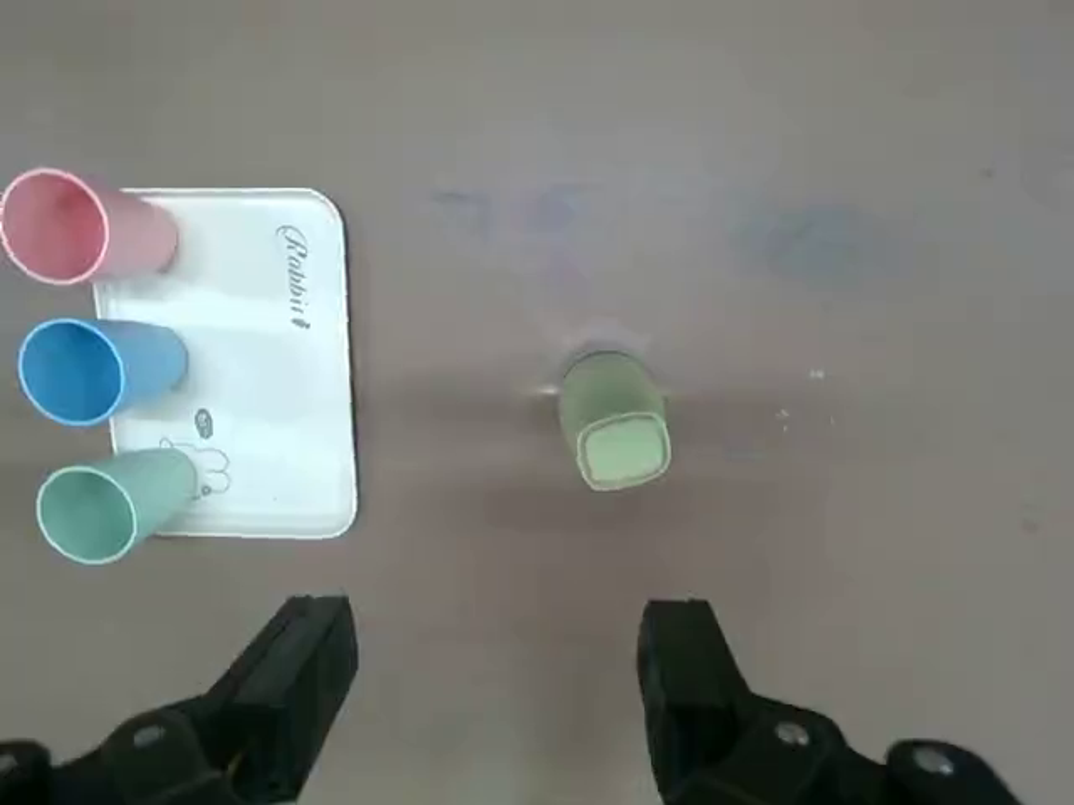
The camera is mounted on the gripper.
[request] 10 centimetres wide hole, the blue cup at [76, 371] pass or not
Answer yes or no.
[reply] Yes.
